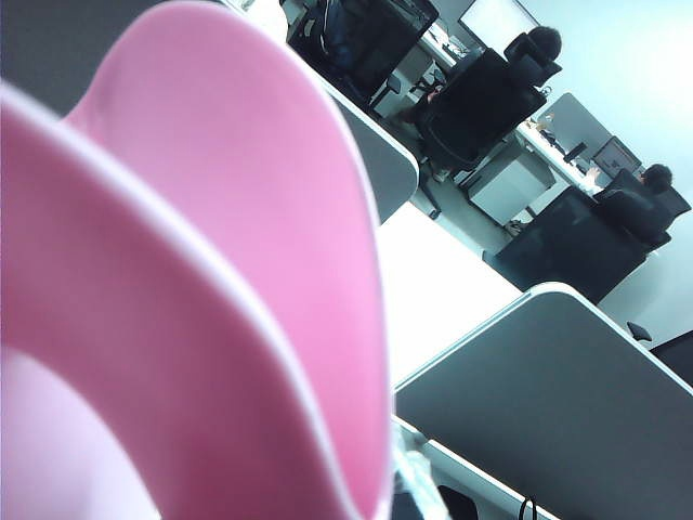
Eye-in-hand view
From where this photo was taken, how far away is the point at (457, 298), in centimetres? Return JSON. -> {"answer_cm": 118.0}
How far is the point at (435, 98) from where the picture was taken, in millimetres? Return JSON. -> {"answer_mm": 3027}
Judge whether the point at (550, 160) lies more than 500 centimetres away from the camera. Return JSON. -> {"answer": false}
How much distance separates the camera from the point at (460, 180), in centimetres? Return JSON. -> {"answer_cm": 436.6}
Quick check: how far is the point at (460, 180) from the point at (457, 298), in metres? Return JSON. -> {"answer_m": 3.358}
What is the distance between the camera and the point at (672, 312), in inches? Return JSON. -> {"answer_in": 147.5}
